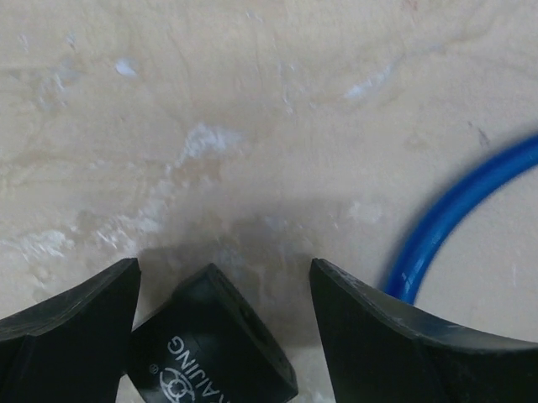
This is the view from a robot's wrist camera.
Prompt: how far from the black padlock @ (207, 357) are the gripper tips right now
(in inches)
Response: 1.4 in

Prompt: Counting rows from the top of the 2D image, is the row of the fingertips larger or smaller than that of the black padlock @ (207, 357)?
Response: smaller

